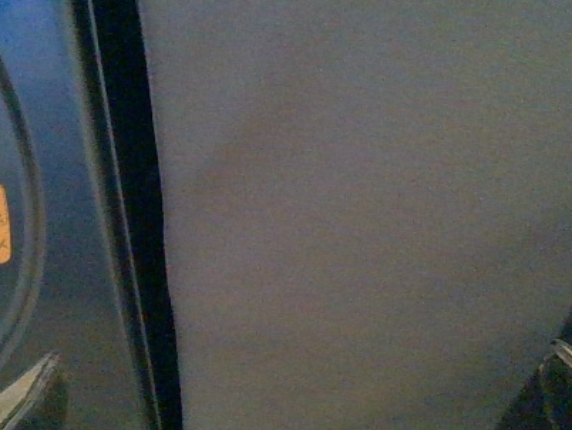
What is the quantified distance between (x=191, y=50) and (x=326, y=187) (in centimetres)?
11.8

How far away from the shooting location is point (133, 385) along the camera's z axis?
0.43 meters

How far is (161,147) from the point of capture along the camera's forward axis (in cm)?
36.3

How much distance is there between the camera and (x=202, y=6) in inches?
12.37

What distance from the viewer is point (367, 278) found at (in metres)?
0.40

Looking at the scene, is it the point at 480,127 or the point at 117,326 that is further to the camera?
the point at 117,326

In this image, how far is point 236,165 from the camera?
363 mm

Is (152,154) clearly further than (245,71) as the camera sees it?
Yes

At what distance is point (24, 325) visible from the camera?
40.4 centimetres

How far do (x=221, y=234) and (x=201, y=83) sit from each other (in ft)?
0.35

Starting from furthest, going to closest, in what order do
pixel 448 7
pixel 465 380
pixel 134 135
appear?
pixel 465 380 > pixel 134 135 > pixel 448 7

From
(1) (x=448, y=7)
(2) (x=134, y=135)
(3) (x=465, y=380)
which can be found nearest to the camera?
(1) (x=448, y=7)

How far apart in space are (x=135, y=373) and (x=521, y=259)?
0.963 ft

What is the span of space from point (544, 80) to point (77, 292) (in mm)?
326

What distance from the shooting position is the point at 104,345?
413 mm

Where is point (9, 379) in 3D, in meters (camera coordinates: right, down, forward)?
(-0.219, 0.130, 0.427)

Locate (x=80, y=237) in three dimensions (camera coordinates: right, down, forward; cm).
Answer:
(-13.8, 1.5, 37.0)

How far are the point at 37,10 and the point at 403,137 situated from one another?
219 mm

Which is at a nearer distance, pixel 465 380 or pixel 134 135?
pixel 134 135

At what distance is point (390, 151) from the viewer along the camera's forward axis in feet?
1.16

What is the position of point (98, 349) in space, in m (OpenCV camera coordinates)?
(-0.141, 0.101, 0.414)

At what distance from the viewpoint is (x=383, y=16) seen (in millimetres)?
313

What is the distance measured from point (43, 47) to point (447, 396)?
0.39 meters
